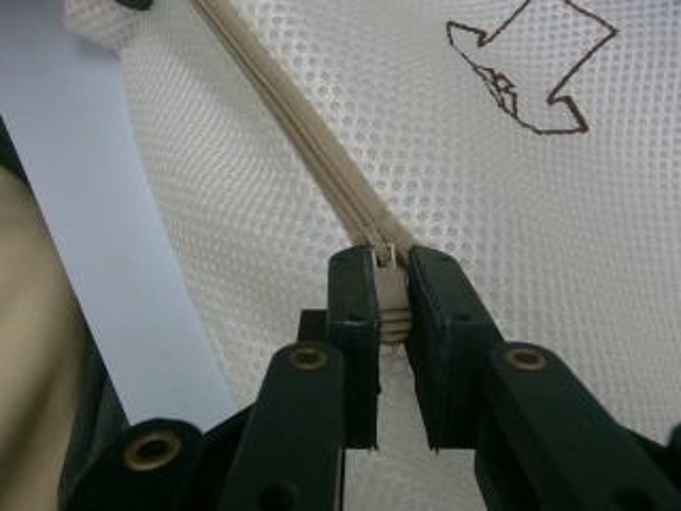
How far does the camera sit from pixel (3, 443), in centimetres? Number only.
18.1
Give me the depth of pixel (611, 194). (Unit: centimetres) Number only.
15.3
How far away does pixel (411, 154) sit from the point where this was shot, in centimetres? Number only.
11.8
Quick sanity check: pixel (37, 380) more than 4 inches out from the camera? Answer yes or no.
yes
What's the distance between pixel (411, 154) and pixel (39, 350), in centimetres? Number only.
18.3
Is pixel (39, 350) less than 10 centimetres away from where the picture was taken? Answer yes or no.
no
